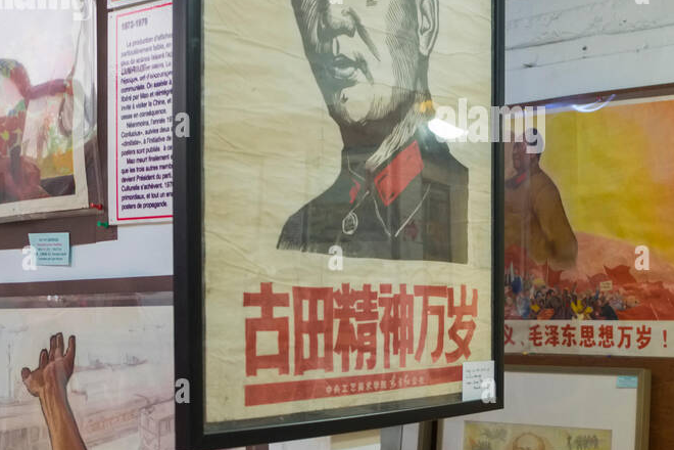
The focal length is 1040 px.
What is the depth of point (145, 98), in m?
1.716
